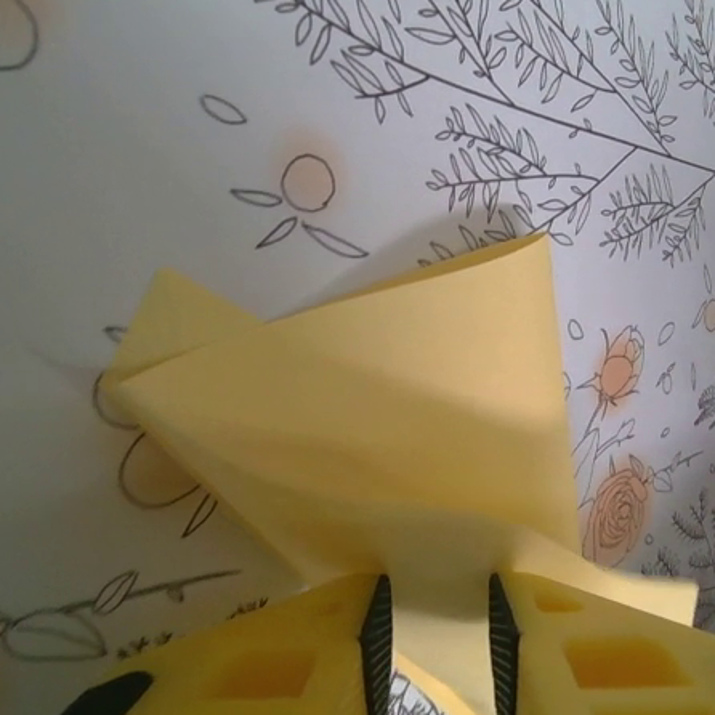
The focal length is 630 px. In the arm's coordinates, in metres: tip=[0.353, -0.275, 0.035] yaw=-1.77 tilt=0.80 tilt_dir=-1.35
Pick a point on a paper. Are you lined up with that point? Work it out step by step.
Paper: at (393, 403)
Where the gripper would land if lowered vertically: (382, 568)
Gap right in the image ~ 0.003 m
Gap up in the image ~ 0.028 m
Image right, in the arm's axes = (cos(yaw), sin(yaw)) = (cos(-1.77), sin(-1.77)) = (-0.198, -0.980)
Image up, in the arm's axes = (-sin(yaw), cos(yaw)) = (0.980, -0.198)
Move = gap right * image right + gap up * image up = 0.003 * (-0.198, -0.980) + 0.028 * (0.980, -0.198) = (0.027, -0.008) m
Goal = tip + move = (0.353, -0.275) + (0.027, -0.008) = (0.380, -0.283) m
Length of the move = sqrt(0.027**2 + (-0.008)**2) = 0.028 m
Lined up (within 0.02 m)? 0.028 >= 0.02, so no
